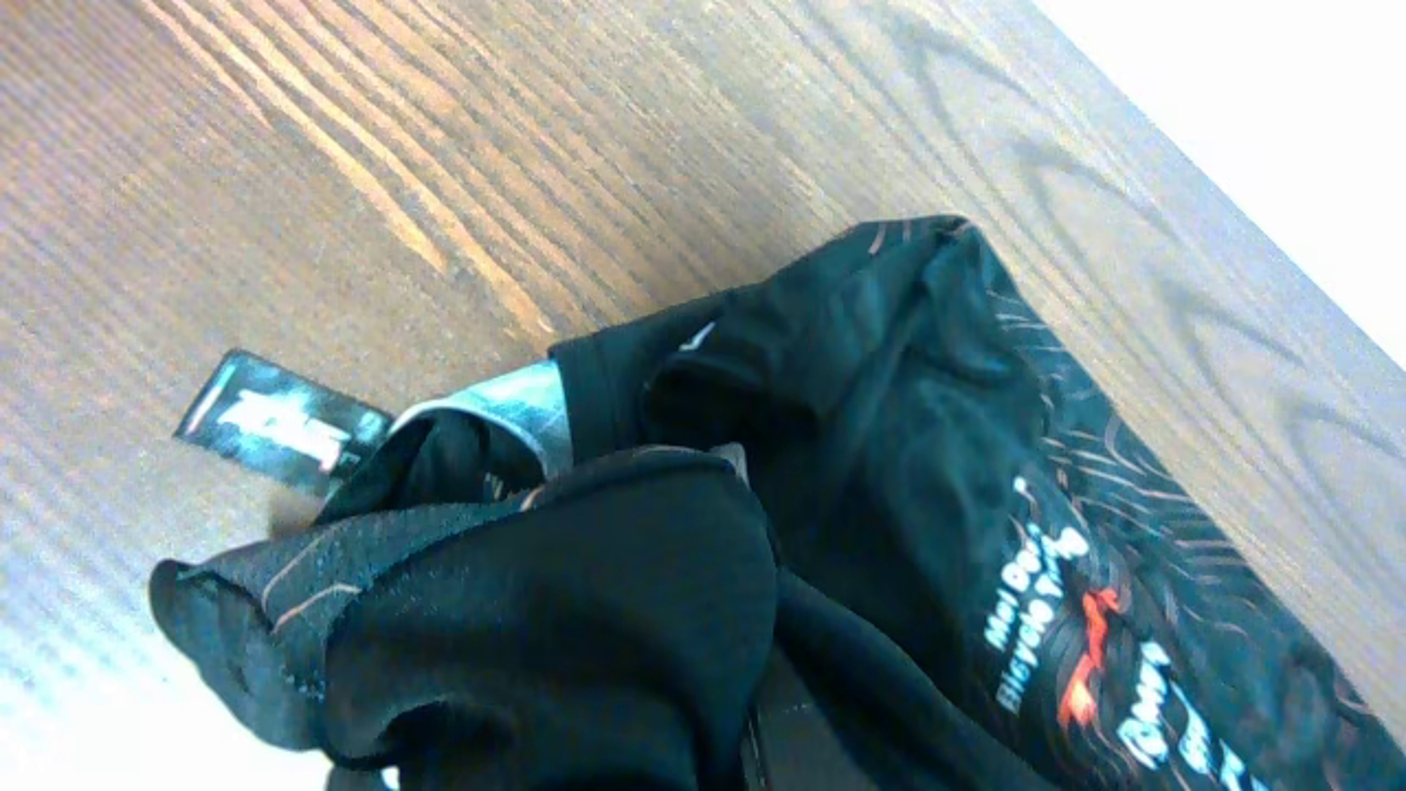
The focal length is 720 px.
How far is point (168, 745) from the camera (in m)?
0.19
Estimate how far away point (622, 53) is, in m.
0.29
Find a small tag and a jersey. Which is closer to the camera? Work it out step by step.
Small tag: at (277, 418), depth ≈ 21.4 cm
Jersey: at (991, 506), depth ≈ 27.8 cm
Depths: 21.4 < 27.8
Answer: small tag
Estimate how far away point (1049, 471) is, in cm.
29.4
